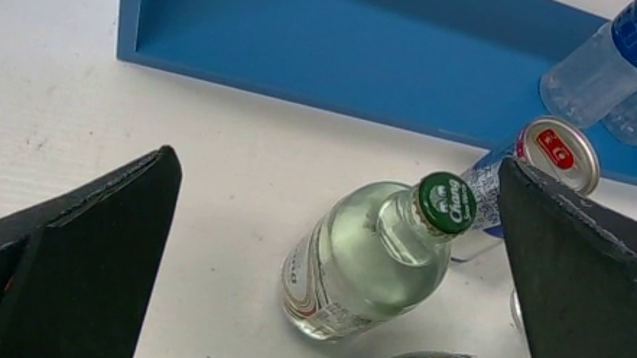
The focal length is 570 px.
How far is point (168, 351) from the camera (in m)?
0.31
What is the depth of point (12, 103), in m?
0.35
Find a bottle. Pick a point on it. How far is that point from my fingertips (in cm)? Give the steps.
Where the fingertips would meet: pixel (336, 167), depth ≈ 14.9 cm
Bottle: pixel (371, 262), depth ≈ 25.2 cm
Ahead = object depth - fingertip depth = 25.2 - 14.9 = 10.3 cm
Right of the fingertips ≈ 1.2 cm
Down from the fingertips ≈ 5.4 cm
Distance = sqrt(ahead^2 + right^2 + down^2) = sqrt(10.3^2 + 1.2^2 + 5.4^2) = 11.7 cm
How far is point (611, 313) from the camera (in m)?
0.08
